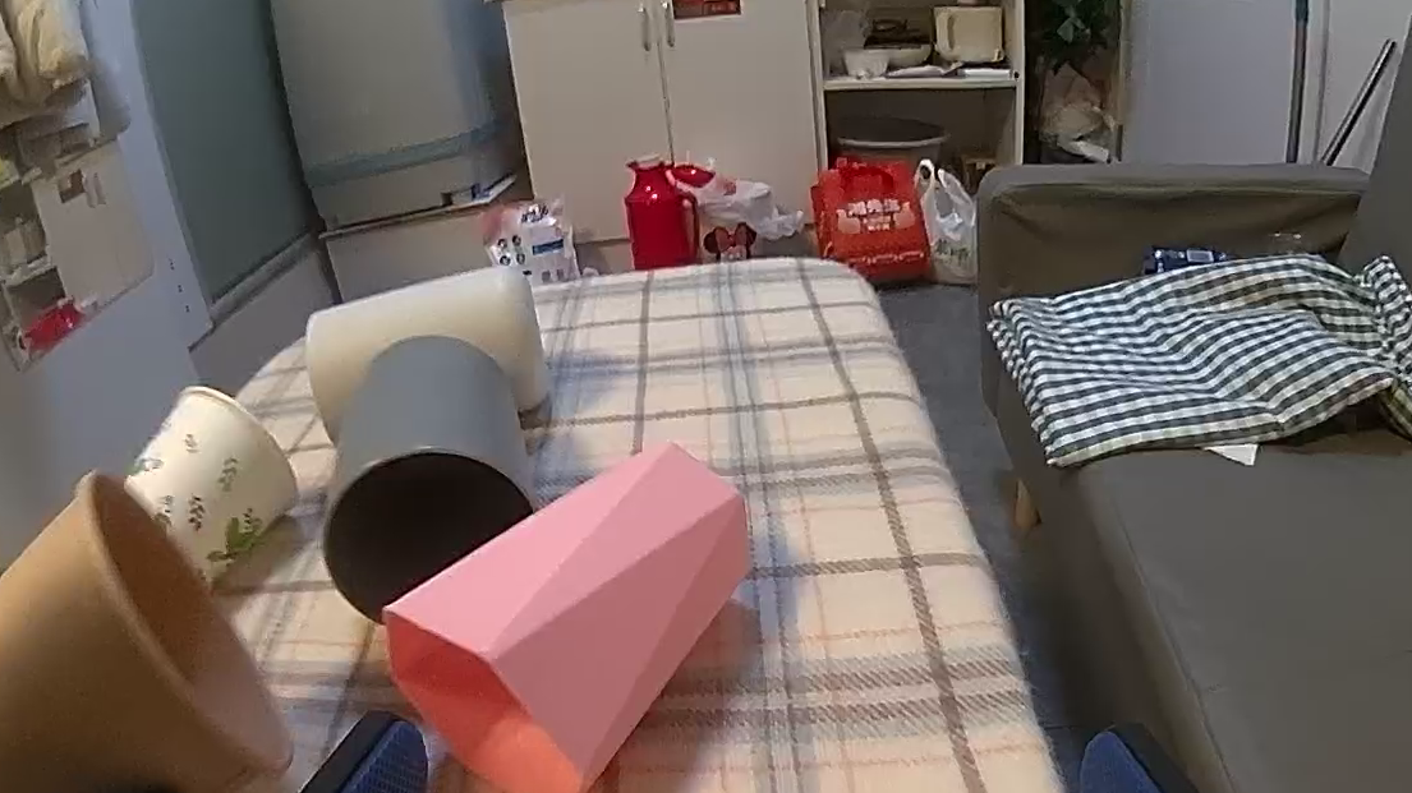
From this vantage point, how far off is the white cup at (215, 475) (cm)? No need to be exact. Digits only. 25
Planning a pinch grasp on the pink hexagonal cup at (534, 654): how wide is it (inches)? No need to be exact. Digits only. 2
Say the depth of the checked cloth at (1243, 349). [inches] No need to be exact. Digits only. 26
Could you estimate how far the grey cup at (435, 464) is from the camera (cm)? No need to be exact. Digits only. 23
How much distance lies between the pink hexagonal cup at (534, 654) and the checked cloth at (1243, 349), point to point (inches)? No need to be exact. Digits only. 30
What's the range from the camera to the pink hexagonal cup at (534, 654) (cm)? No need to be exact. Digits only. 16
